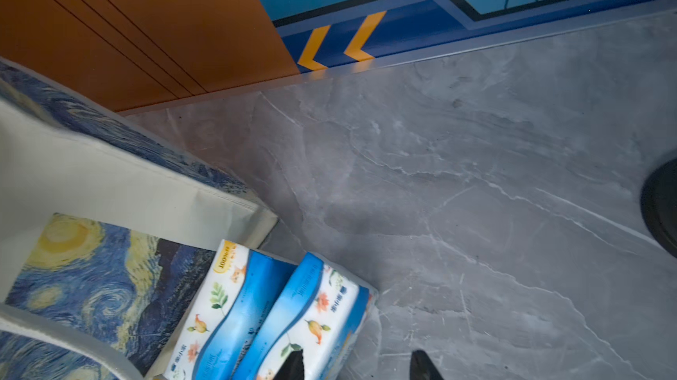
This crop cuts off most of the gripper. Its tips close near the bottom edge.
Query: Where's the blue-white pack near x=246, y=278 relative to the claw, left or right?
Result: My answer: left.
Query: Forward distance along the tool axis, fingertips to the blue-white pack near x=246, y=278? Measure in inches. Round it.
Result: 6in more.
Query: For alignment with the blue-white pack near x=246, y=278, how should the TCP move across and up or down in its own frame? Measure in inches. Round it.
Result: It's 4in left and 3in down.
